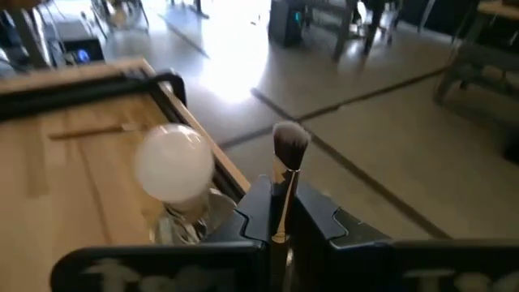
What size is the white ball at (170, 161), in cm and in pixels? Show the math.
Real size ≈ 5.8 cm
Opposite edges: (139, 145), (209, 181)
Size in pixels = √((209 - 139)² + (181 - 145)²) = 79 px
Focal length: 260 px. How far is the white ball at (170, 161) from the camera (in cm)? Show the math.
Distance from the camera = focal length · real size / size in pixels = 260 · 5.8 / 79 = 19.1 cm
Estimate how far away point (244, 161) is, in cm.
163.5
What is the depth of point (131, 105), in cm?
49.2
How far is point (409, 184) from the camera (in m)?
1.60
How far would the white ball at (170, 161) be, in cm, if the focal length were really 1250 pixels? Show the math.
Distance from the camera = focal length · real size / size in pixels = 1250 · 5.8 / 79 = 91.8 cm
